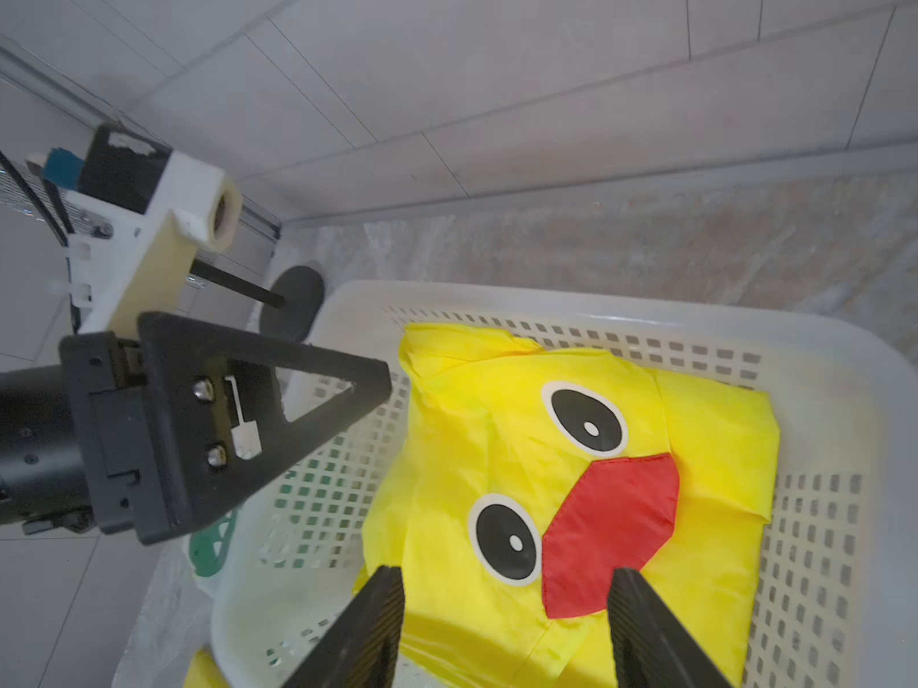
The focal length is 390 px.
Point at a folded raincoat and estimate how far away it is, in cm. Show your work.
Pixel: (566, 417)
Opposite edges: (378, 490), (758, 557)
Size in pixels = √((758 - 378)² + (557 - 490)²) = 386 px
Actual size ≈ 26.4 cm
Distance = focal length × actual size / size in pixels = 390 × 26.4 / 386 = 26.7 cm
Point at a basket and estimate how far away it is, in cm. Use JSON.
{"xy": [900, 417], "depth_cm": 13.2}
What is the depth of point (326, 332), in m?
0.318
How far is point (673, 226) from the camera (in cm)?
30.7
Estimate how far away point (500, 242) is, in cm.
39.2
